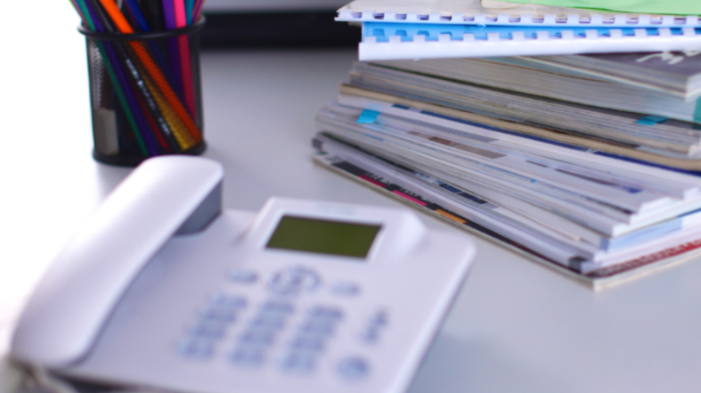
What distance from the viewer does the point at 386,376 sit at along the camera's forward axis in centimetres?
29

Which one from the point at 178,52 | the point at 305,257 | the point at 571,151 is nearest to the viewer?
the point at 305,257

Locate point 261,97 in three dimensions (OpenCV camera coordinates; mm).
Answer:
(-102, -114, 832)

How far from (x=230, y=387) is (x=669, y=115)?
340 millimetres

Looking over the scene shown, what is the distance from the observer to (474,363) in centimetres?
38

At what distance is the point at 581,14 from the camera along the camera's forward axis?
0.50 meters

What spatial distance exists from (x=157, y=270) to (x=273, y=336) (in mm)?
93

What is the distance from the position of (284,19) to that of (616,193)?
0.64 meters

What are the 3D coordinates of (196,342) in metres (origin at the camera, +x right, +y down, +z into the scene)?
(-0.07, 0.06, 0.32)

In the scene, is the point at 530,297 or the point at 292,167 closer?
the point at 530,297

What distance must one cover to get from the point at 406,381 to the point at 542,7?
34 centimetres

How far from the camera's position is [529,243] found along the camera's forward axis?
0.48 m

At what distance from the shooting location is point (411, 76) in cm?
60

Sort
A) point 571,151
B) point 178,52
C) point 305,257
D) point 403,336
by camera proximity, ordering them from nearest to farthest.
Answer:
point 403,336 < point 305,257 < point 571,151 < point 178,52

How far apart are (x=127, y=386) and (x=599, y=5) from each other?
41cm

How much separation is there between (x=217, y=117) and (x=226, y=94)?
0.08m

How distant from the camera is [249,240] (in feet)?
1.28

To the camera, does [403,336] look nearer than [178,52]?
Yes

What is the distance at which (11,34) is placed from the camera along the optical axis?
3.50 ft

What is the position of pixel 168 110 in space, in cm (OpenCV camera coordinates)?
(-15, -7, 62)

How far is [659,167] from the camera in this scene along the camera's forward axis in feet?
1.48

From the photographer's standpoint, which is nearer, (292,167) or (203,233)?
(203,233)

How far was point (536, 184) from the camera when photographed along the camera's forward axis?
49 centimetres
